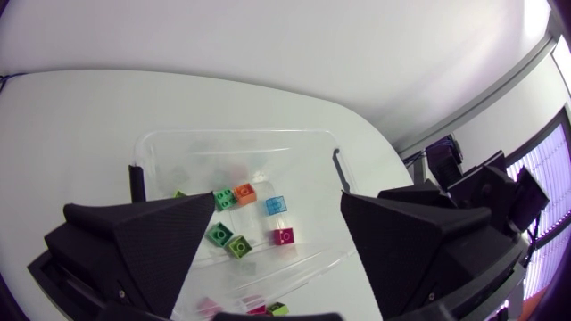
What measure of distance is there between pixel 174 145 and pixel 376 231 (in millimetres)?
199

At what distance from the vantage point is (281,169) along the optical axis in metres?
0.374

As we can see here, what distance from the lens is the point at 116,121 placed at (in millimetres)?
301

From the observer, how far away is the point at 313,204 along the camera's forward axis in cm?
35.9

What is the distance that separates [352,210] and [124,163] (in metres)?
0.361

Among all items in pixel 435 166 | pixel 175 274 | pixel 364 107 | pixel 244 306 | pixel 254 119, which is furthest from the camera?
pixel 435 166

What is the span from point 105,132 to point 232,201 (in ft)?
0.923

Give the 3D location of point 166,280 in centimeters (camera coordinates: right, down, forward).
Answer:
(-4.2, 5.1, 5.5)

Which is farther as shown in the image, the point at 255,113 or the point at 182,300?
the point at 255,113

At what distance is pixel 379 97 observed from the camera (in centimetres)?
77.0

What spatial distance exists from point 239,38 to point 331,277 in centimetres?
58.1

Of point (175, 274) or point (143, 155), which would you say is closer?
point (175, 274)

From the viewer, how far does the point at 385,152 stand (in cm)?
77.4

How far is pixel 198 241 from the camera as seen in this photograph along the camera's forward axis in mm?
84

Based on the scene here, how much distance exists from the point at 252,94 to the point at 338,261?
438 millimetres

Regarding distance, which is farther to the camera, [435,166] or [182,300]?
[435,166]

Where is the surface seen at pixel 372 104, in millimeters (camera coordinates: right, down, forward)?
(421, -180, 812)

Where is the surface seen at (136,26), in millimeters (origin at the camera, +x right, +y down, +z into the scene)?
(-284, -240, 280)

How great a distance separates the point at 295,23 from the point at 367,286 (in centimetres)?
68.9

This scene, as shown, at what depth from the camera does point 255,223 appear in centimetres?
36.2

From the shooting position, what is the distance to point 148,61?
37.3 centimetres

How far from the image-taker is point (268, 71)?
527 millimetres

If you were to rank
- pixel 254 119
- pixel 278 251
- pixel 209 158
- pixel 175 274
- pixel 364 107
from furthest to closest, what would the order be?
pixel 364 107
pixel 254 119
pixel 278 251
pixel 209 158
pixel 175 274
